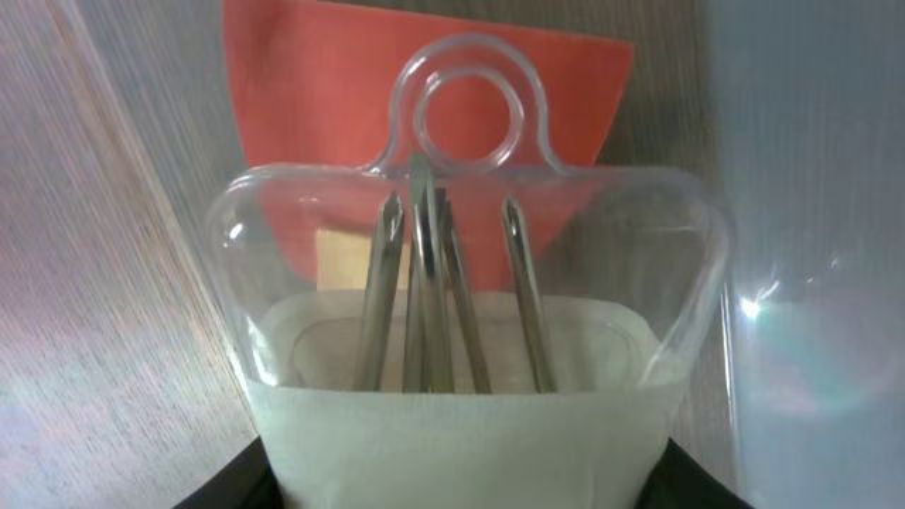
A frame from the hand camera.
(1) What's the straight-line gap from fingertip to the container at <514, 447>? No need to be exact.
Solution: Right now, the container at <514, 447> is 4 centimetres from the gripper tips.
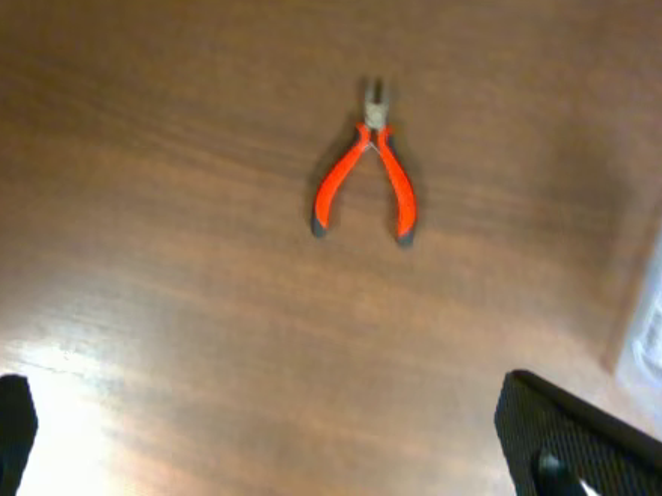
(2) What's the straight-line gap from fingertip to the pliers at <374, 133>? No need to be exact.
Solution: Right now, the pliers at <374, 133> is 26 centimetres from the gripper tips.
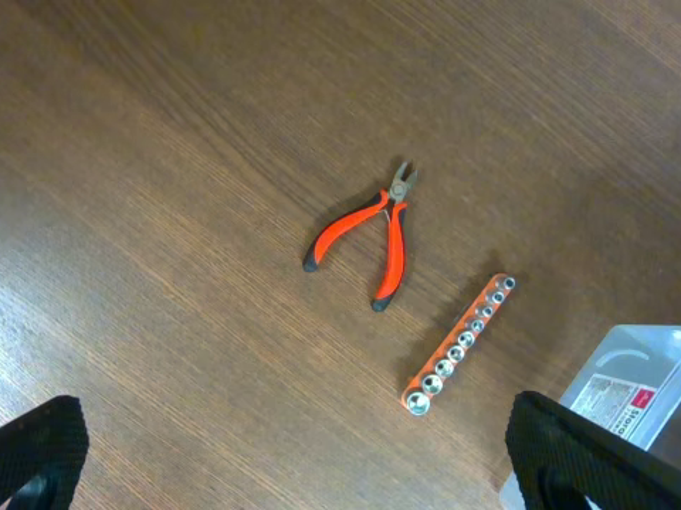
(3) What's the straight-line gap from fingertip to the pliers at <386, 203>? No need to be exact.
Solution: Right now, the pliers at <386, 203> is 27 centimetres from the gripper tips.
